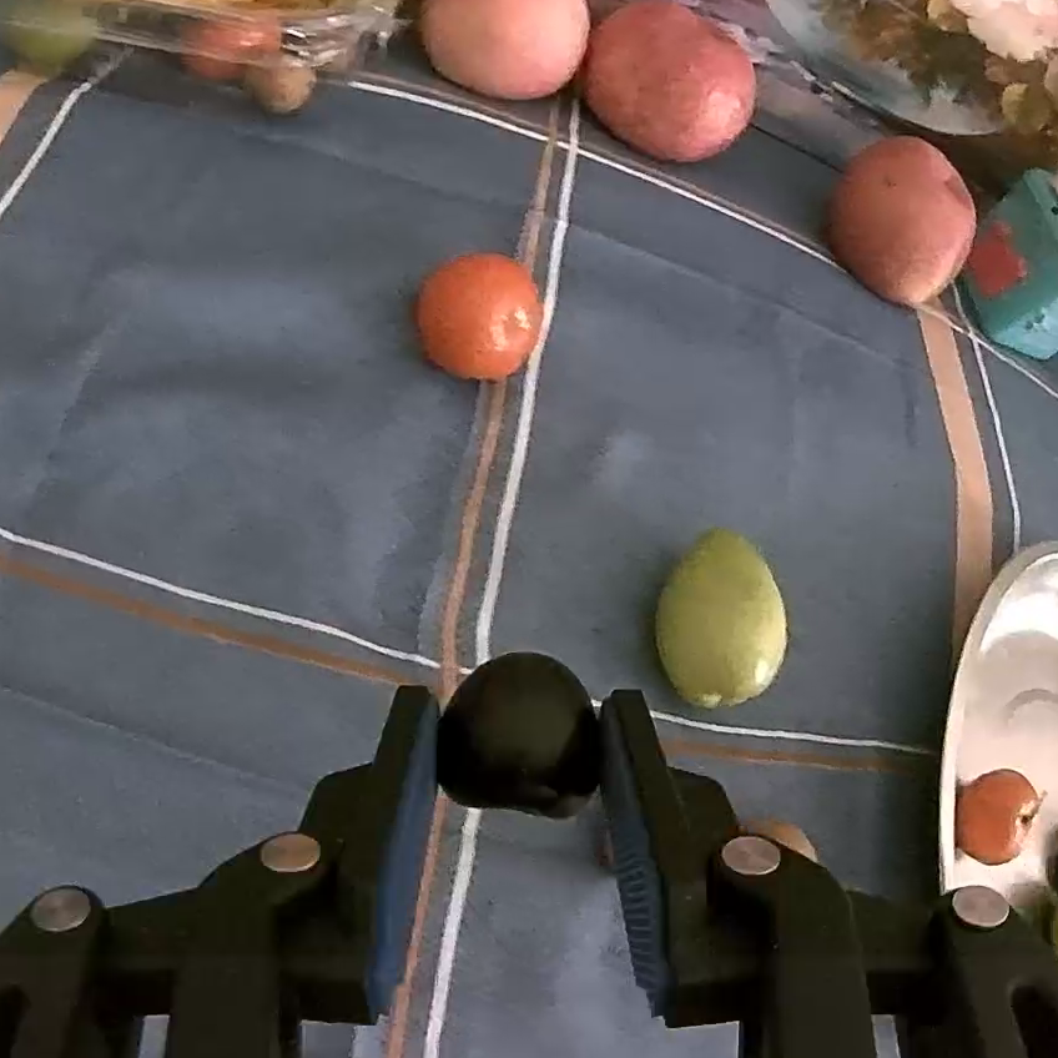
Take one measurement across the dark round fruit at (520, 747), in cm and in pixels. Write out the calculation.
Physical size ≈ 2.4 cm
Edges: (513, 810), (532, 653)
Size in the image = √((532 − 513)² + (810 − 653)²) = 158 px
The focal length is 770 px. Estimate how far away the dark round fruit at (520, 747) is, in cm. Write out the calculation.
Distance from the camera = focal length × physical size ÷ size in the image = 770 × 2.4 ÷ 158 = 11.7 cm
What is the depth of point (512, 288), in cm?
21.8
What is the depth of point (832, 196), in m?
0.318
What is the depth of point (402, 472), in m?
0.217
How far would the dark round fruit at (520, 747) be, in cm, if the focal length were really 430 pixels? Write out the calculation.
Distance from the camera = focal length × physical size ÷ size in the image = 430 × 2.4 ÷ 158 = 6.5 cm
